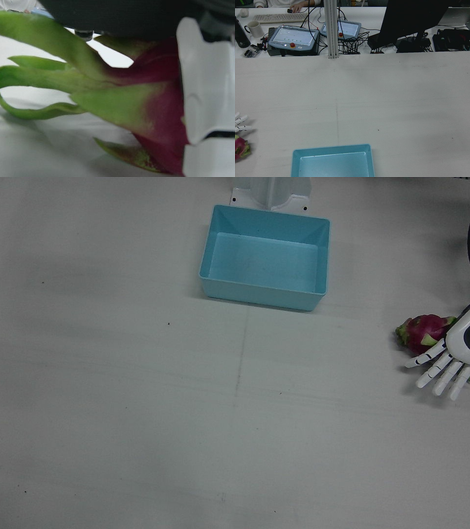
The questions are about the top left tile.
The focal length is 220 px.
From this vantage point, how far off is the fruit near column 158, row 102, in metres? 0.09
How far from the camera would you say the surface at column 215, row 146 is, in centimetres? 7
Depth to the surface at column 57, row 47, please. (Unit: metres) 0.10
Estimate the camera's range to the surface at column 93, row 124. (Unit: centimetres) 19
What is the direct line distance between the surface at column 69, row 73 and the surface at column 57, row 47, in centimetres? 3
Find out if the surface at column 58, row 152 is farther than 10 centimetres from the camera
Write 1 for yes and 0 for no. 1
